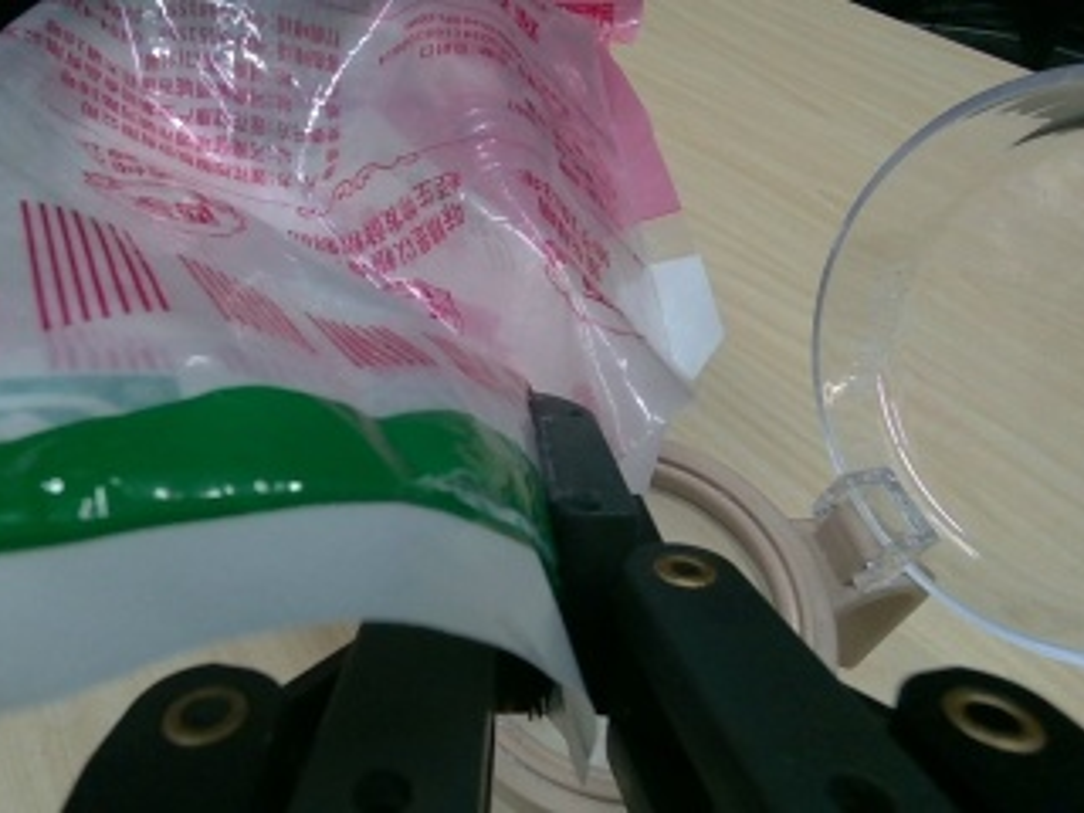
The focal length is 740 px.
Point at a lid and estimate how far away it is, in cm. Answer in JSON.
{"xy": [973, 438], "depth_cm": 26.4}
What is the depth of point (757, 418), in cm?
27.5
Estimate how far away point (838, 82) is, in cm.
40.4
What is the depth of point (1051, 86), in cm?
9.8
